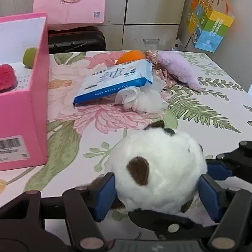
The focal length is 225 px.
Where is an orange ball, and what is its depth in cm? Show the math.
Pixel: (131, 56)
Endpoints: (117, 59), (144, 53)
Size in the image = sqrt((144 - 117)^2 + (59 - 53)^2) = 28 px
Actual size ≈ 4.8 cm
Distance from the camera = focal length * actual size / size in the image = 225 * 4.8 / 28 = 38.6 cm
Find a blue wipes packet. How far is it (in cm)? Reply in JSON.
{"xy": [117, 82], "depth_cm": 31.8}
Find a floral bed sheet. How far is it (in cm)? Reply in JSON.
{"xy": [213, 109], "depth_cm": 39.1}
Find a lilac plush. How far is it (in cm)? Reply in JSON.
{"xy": [180, 71], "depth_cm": 40.1}
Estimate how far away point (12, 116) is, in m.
0.183
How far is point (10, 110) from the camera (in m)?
0.177
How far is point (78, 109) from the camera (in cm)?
33.3
